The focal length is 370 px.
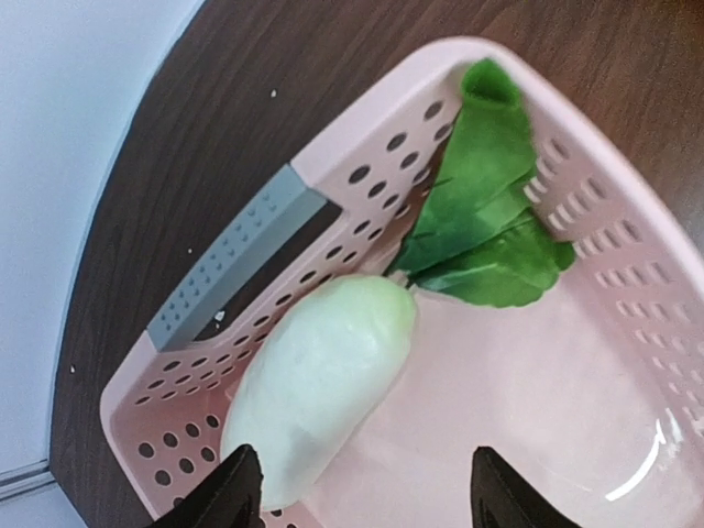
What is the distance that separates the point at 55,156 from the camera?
0.223 m

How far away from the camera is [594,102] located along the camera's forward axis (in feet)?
0.471

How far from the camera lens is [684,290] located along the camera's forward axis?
0.070 metres

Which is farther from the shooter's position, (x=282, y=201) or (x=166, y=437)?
(x=166, y=437)

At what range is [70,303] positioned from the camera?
272mm

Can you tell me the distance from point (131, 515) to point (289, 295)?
299 millimetres

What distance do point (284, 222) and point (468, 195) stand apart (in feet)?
0.192

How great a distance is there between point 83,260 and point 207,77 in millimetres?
192

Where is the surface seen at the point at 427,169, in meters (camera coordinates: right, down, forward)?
(0.023, -0.037, 0.125)

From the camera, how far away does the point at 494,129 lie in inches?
3.70

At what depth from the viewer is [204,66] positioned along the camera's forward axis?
22.3 cm

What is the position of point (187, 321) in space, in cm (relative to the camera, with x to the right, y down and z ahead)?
(-5.7, 1.5, 11.2)

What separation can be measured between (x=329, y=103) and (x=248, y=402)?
156mm

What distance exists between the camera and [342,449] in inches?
6.94

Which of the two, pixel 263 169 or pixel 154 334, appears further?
pixel 263 169

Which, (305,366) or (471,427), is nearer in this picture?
(305,366)

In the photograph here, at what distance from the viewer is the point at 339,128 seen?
0.092 m

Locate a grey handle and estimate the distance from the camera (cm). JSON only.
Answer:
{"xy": [237, 264], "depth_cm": 10.4}
